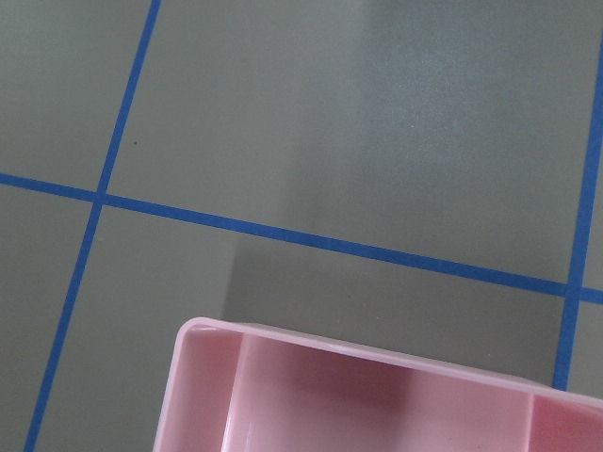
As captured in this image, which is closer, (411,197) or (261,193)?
(411,197)

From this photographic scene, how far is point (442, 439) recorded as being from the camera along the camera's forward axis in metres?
0.320

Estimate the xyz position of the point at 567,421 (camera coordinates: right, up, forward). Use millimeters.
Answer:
(164, -122, 268)

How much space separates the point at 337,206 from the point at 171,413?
7.75 inches

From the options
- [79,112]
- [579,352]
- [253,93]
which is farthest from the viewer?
[79,112]

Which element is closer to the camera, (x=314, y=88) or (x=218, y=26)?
(x=314, y=88)

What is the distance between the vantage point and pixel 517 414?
31.4 cm

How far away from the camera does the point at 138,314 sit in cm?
38.0

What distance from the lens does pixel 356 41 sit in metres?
0.383

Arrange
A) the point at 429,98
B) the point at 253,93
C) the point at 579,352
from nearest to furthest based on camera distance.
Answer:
the point at 579,352 < the point at 429,98 < the point at 253,93

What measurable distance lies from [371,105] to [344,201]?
0.085 meters

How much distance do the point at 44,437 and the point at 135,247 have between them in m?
0.182

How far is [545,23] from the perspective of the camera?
35.7 centimetres

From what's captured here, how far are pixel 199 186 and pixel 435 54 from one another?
0.234 m

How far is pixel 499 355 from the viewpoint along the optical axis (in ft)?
1.065

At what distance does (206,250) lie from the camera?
37.8cm

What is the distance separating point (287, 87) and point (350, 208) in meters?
0.124

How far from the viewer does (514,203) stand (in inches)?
13.36

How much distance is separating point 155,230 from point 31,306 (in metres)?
0.138

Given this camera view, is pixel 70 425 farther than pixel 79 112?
No

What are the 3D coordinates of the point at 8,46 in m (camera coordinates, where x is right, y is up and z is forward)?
(-0.306, 0.185, 0.450)

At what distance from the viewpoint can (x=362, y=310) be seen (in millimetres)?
347

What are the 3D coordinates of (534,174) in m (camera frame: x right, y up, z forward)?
(0.181, 0.039, 0.340)
